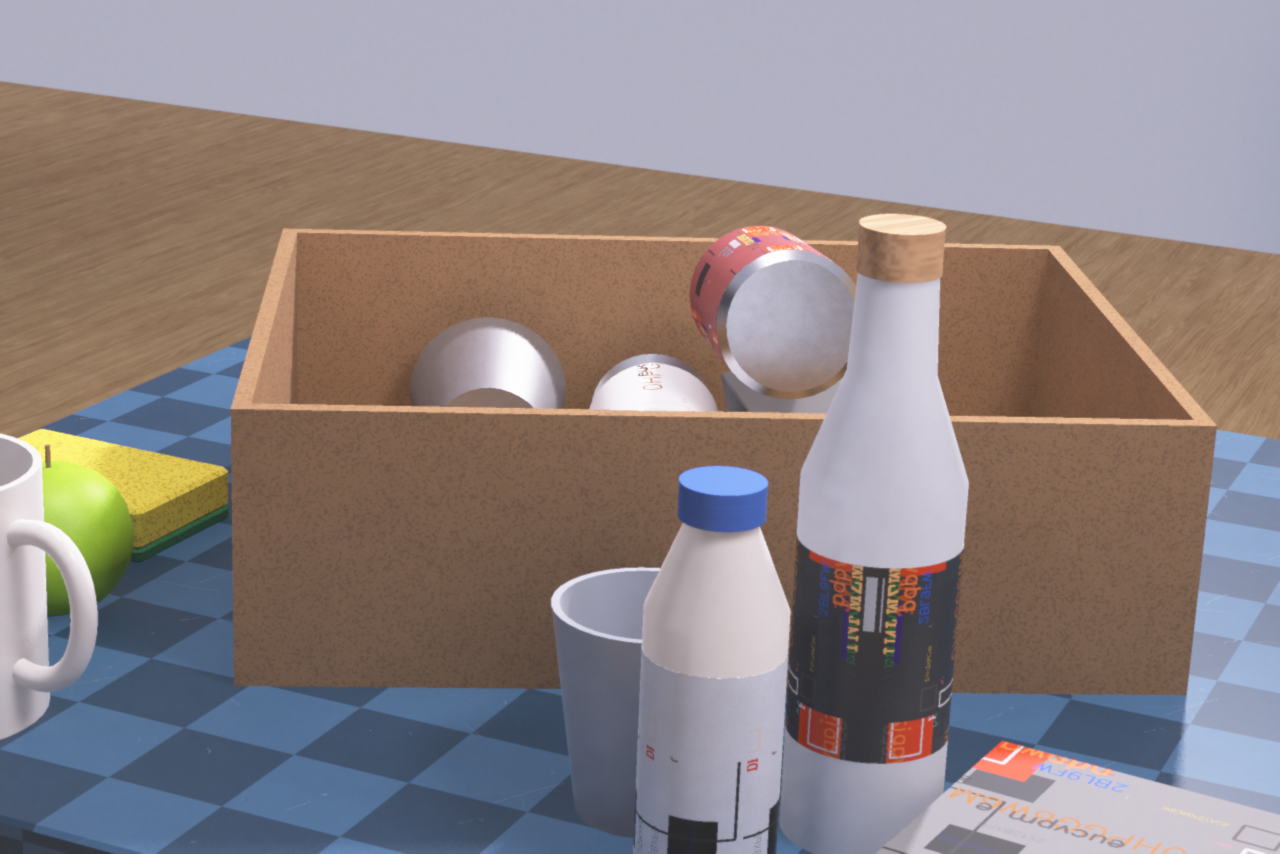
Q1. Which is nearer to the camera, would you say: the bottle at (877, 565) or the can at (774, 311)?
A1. bottle

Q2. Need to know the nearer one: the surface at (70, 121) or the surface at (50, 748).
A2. surface at (50, 748)

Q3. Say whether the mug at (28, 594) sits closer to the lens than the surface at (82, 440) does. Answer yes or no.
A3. Yes.

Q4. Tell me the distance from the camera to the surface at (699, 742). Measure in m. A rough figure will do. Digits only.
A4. 0.88

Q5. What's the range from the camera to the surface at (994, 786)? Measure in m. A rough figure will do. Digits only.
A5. 0.95

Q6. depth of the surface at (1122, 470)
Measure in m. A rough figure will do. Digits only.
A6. 1.06

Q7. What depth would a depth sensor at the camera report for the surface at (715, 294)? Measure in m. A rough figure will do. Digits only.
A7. 1.15

